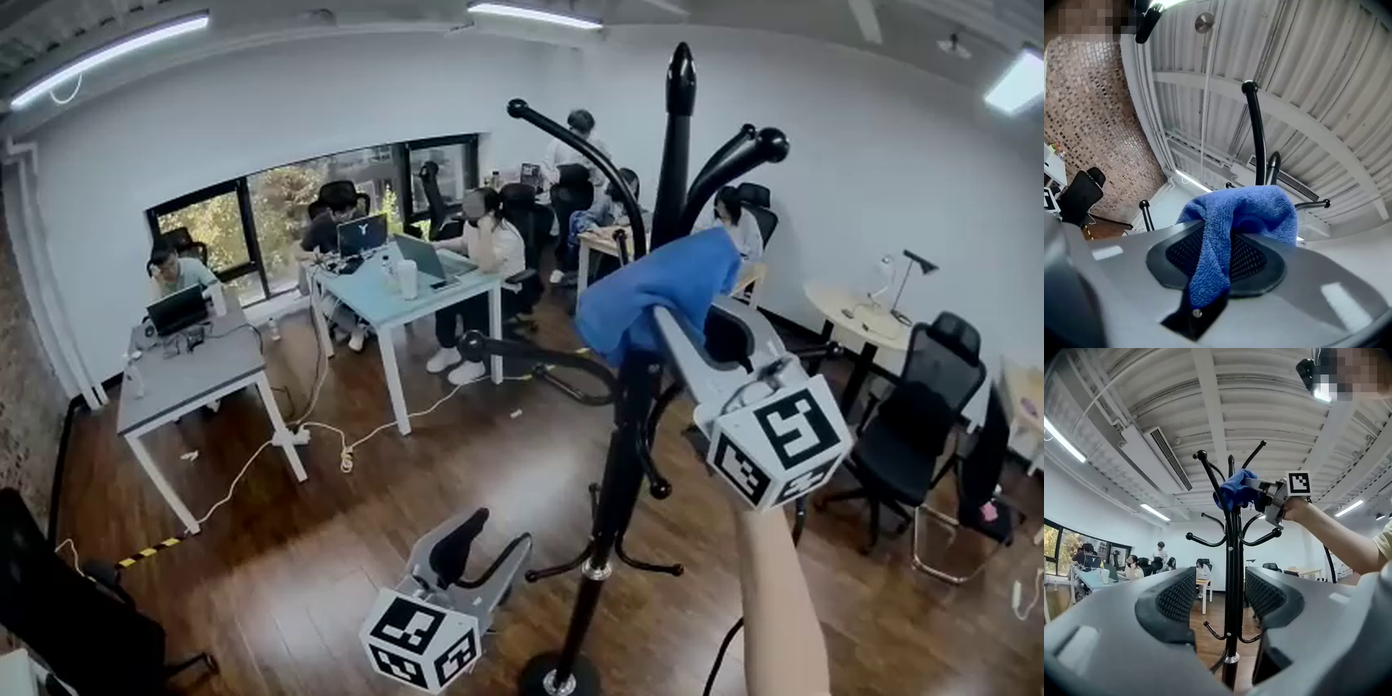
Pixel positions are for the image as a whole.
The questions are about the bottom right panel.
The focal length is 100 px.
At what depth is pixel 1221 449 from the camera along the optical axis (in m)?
1.264

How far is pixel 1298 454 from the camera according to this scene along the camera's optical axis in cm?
137.6

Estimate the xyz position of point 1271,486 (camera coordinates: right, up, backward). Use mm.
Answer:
(141, 93, -246)

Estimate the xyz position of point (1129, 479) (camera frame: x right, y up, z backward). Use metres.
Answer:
(-2.358, 1.093, -2.122)

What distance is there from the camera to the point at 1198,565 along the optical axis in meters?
2.667

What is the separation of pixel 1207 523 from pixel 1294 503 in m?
3.632

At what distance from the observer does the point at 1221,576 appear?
3088mm

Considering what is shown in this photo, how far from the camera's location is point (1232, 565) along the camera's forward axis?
0.254m

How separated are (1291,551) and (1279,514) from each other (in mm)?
3752

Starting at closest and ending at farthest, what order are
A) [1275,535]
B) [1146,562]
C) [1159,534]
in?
[1275,535], [1146,562], [1159,534]

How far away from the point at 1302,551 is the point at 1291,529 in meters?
0.903

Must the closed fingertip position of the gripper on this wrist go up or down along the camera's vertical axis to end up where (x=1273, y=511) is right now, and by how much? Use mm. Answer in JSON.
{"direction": "up", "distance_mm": 78}

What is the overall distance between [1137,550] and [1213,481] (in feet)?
14.961

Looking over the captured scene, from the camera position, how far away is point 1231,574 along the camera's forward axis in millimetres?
247

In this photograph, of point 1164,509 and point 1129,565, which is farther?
point 1164,509

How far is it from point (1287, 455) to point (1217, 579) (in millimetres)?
3683

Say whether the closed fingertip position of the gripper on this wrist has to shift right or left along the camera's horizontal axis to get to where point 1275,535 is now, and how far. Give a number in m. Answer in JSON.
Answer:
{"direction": "right", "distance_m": 0.111}

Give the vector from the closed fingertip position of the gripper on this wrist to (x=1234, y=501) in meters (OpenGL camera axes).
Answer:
(0.037, 0.107, -0.174)

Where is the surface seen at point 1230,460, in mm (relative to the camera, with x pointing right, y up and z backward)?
(50, 261, -394)

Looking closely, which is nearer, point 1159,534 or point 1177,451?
point 1177,451

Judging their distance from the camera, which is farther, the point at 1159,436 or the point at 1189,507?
the point at 1189,507

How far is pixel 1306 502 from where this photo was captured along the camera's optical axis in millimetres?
207

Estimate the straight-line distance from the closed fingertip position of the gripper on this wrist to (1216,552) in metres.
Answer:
3.413

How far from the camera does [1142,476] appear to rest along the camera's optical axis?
66.08 inches

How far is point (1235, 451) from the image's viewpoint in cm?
152.9

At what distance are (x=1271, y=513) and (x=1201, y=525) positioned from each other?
142.99 inches

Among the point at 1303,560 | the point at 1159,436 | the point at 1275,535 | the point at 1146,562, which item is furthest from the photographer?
the point at 1303,560
